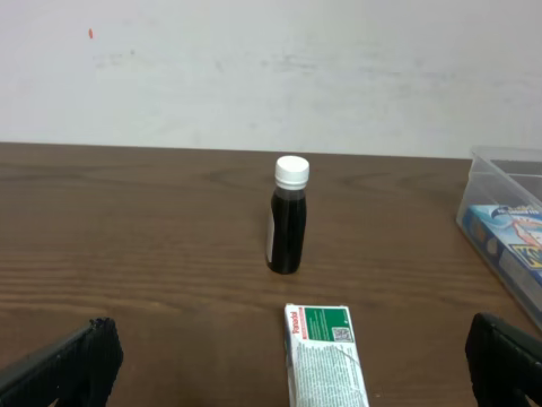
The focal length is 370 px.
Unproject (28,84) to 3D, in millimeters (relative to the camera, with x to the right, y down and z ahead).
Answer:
(-360, -177, 554)

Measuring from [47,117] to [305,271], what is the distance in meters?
0.480

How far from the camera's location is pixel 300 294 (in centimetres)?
34.6

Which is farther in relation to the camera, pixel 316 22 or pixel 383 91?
pixel 383 91

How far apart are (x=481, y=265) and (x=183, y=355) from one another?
325mm

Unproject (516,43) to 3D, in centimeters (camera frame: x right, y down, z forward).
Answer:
(38.0, -24.7, 54.8)

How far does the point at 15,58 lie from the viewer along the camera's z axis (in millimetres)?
535

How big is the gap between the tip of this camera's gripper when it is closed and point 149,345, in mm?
231

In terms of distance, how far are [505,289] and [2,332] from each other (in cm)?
45.6

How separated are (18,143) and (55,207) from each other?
0.772ft

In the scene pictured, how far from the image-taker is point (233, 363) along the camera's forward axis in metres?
0.280

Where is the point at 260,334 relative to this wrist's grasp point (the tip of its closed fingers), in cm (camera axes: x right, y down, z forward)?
(-1.1, 7.4, 20.9)

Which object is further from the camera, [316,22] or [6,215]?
[316,22]

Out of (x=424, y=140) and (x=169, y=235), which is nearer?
(x=169, y=235)

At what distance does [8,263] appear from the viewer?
359 mm

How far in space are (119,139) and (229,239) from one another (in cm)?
31.1

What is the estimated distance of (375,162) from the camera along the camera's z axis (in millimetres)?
617

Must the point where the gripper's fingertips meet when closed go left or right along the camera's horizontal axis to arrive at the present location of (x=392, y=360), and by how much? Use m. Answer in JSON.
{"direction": "right", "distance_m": 0.094}

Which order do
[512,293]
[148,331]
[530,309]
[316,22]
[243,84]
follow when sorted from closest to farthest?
1. [148,331]
2. [530,309]
3. [512,293]
4. [316,22]
5. [243,84]

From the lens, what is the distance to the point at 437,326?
320mm

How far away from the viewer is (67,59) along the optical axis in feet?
1.765

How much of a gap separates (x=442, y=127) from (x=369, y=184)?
19.1 cm

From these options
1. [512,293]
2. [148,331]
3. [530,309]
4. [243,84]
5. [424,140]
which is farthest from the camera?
[424,140]

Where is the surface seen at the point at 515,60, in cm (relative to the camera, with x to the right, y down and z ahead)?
(38.7, -22.6, 56.1)

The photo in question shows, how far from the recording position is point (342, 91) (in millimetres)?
575

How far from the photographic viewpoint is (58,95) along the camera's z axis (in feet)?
1.851

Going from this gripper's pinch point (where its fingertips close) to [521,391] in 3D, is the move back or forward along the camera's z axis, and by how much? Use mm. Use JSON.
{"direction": "back", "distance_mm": 23}
